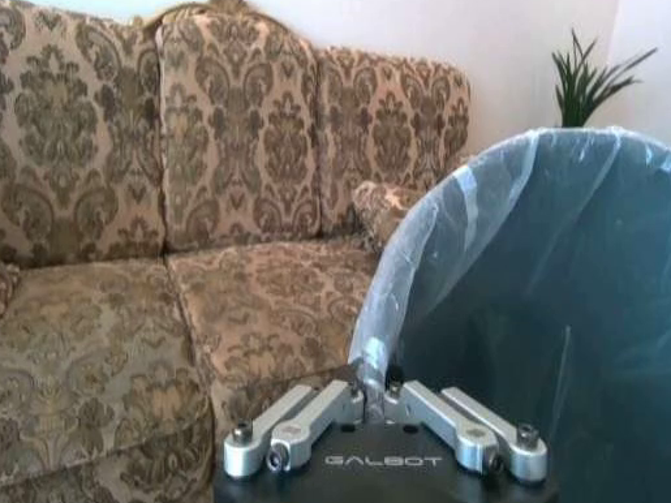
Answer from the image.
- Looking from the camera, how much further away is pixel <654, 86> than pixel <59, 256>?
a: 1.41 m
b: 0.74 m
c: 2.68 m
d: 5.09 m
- a: 1.41 m
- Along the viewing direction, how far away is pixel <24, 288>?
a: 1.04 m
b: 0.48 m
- a: 1.04 m
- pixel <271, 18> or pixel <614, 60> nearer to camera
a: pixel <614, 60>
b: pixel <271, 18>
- b: pixel <271, 18>
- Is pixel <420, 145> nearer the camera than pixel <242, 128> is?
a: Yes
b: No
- b: No
